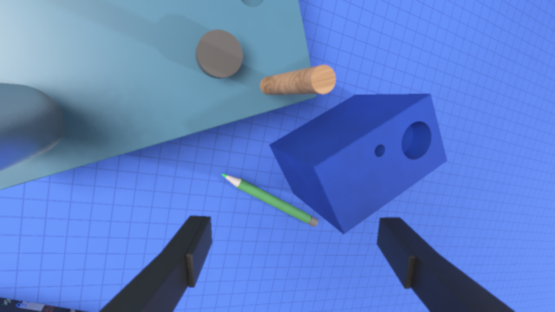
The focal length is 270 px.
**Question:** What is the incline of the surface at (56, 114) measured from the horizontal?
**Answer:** 90 deg

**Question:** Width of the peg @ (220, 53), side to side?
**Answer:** 0.024 meters

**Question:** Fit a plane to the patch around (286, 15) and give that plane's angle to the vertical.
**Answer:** 90 deg

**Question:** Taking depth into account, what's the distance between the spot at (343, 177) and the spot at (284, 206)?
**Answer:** 0.083 meters

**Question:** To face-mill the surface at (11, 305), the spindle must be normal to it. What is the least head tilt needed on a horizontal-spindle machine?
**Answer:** 0 deg

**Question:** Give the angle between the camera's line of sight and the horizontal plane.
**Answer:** 66 deg

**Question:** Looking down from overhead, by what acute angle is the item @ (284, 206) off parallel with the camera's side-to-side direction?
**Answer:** 33 deg

